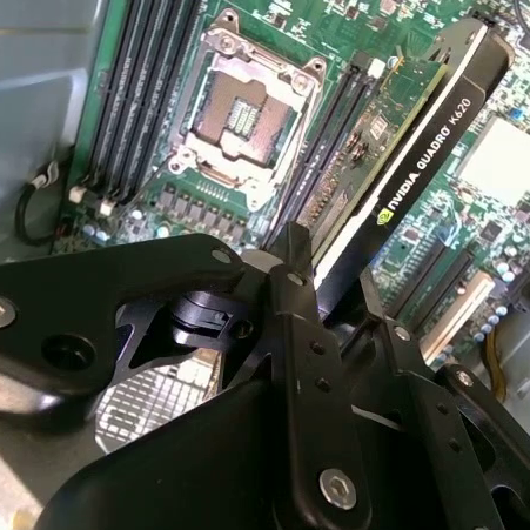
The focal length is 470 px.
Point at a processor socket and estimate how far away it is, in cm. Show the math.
Location: (248, 102)
Edges: (186, 88), (303, 135)
Apparent size = √((303 - 186)² + (135 - 88)²) = 126 px
True size ≈ 7.5 cm
Distance = focal length × true size / apparent size = 470 × 7.5 / 126 = 28.0 cm
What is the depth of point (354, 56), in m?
0.27
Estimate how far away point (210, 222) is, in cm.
31.3
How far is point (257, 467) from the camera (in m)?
0.07
